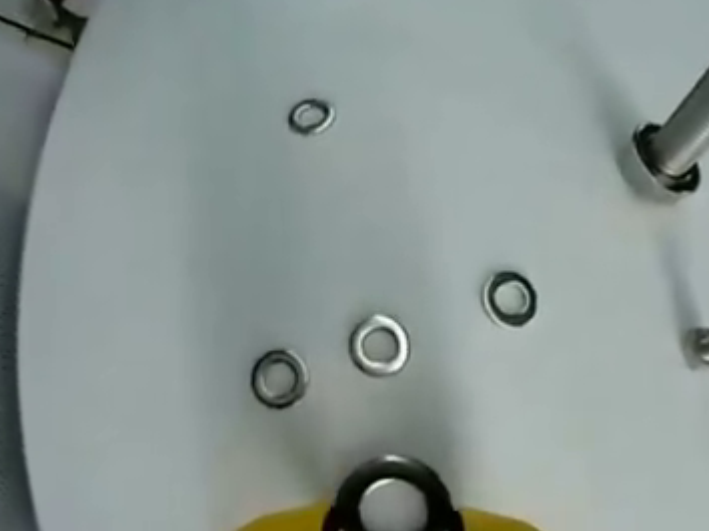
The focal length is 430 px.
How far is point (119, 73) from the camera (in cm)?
17.4
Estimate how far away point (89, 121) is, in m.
0.167
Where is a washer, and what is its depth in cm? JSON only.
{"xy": [377, 367], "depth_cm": 13.4}
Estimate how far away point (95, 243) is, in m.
0.149
